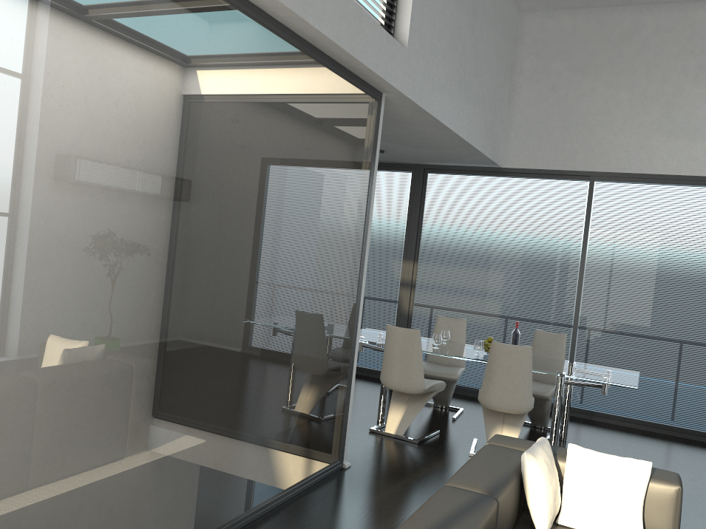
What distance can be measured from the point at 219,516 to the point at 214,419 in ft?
1.80

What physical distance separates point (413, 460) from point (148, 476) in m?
2.68

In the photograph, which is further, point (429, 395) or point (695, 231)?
point (695, 231)

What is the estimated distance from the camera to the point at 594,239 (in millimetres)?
7192

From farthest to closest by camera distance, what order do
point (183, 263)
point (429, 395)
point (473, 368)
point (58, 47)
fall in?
point (473, 368)
point (429, 395)
point (183, 263)
point (58, 47)

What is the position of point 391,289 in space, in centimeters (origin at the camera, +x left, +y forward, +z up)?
(-48, 817, -32)

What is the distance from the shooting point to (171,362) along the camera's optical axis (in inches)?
114

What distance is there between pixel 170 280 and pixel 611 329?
561 centimetres

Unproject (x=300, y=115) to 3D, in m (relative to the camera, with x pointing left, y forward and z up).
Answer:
(0.29, 3.67, 0.84)

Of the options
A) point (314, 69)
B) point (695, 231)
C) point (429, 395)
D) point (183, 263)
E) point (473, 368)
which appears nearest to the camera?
point (183, 263)

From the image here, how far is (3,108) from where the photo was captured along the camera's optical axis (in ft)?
6.67

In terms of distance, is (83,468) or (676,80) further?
(676,80)

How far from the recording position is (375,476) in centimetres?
462

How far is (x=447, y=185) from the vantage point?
26.0ft

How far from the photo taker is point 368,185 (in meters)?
4.62

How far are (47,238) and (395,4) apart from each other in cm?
325

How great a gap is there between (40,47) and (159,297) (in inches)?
42.7

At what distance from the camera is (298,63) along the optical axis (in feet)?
11.8

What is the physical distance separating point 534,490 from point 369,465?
2086 millimetres

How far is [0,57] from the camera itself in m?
2.01

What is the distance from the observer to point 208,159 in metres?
2.98

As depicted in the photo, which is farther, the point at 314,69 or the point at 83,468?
the point at 314,69

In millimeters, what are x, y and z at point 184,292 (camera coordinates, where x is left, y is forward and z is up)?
(753, 2923, -127)
